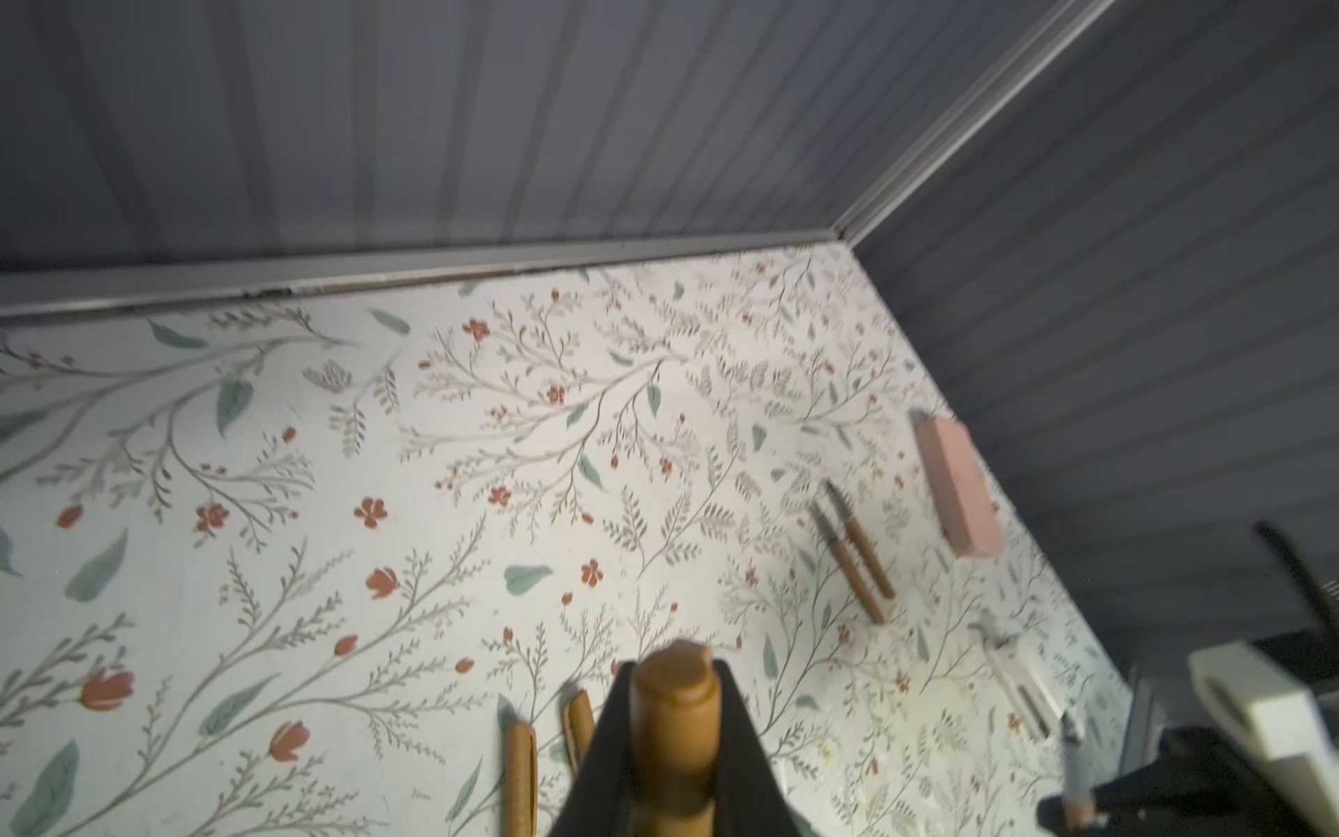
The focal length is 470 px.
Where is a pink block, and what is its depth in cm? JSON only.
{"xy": [973, 533], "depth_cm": 53.4}
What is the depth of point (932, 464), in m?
0.586
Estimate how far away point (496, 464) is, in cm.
32.6
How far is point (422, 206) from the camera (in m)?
0.355
